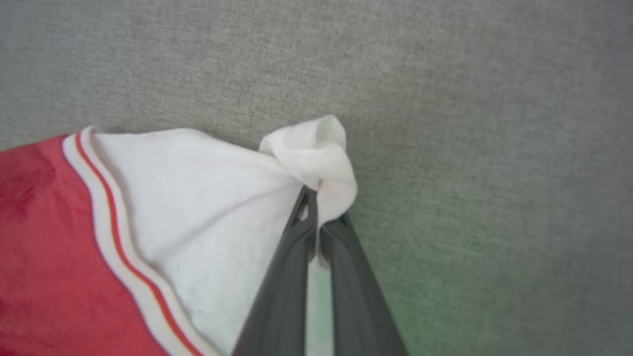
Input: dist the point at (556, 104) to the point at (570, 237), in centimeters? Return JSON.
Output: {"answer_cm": 5.6}
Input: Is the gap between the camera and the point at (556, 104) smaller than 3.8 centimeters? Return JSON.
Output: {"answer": false}
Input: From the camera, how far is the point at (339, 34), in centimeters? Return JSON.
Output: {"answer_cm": 9.9}
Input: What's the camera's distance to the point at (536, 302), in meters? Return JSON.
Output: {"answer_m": 0.098}
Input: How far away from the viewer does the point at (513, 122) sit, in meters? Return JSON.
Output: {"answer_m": 0.095}
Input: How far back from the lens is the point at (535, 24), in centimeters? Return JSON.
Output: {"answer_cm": 9.4}
